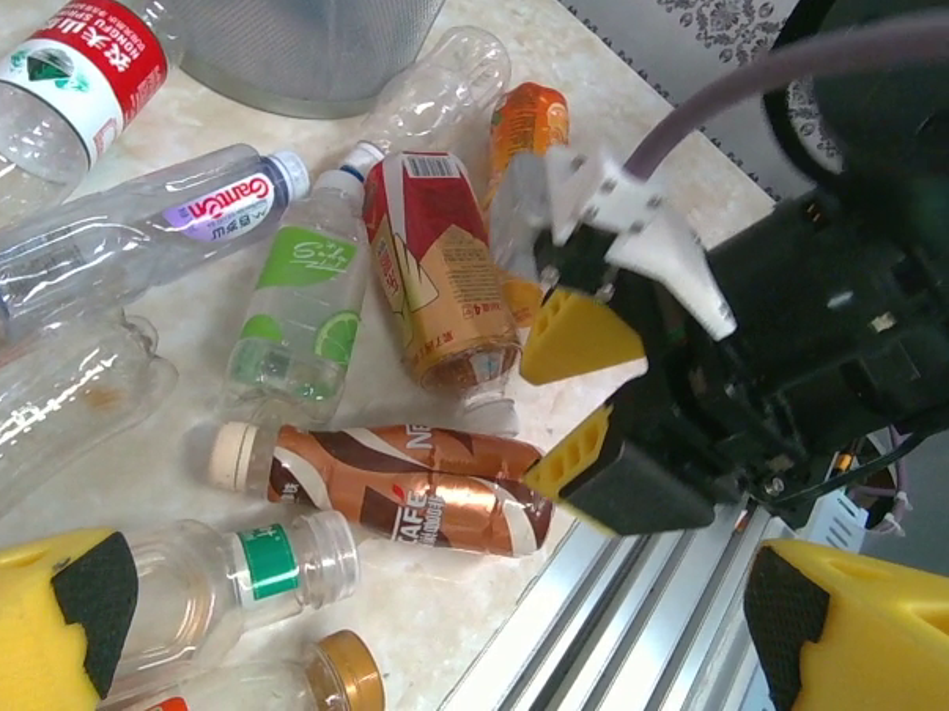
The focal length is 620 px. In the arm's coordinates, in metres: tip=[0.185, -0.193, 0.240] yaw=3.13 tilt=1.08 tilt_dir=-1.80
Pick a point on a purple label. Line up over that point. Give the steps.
Purple label: at (233, 208)
Where the gripper would land: (242, 676)
Error right in the picture ≈ -0.050 m
Error up in the picture ≈ 0.216 m
Picture right, in the arm's axes = (cos(yaw), sin(yaw)) = (cos(3.13), sin(3.13)) = (-1.000, 0.012)
Picture up, in the arm's axes = (-sin(yaw), cos(yaw)) = (-0.012, -1.000)
Move = error right × picture right + error up × picture up = -0.050 × (-1.000, 0.012) + 0.216 × (-0.012, -1.000) = (0.047, -0.217) m
Target = tip + move = (0.185, -0.193) + (0.047, -0.217) = (0.232, -0.410) m
Distance to move = √(0.047² + (-0.217)²) = 0.222 m
Lined up before the move (within 0.02 m)? 0.222 ≥ 0.02, so no
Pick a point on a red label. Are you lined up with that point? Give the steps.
Red label: at (96, 25)
Where the gripper would land: (242, 676)
Error right in the picture ≈ -0.142 m
Error up in the picture ≈ 0.303 m
Picture right, in the arm's axes = (cos(yaw), sin(yaw)) = (cos(3.13), sin(3.13)) = (-1.000, 0.012)
Picture up, in the arm's axes = (-sin(yaw), cos(yaw)) = (-0.012, -1.000)
Move = error right × picture right + error up × picture up = -0.142 × (-1.000, 0.012) + 0.303 × (-0.012, -1.000) = (0.138, -0.305) m
Target = tip + move = (0.185, -0.193) + (0.138, -0.305) = (0.323, -0.498) m
Distance to move = √(0.138² + (-0.305)²) = 0.335 m
Lined up (within 0.02 m)? 0.335 ≥ 0.02, so no
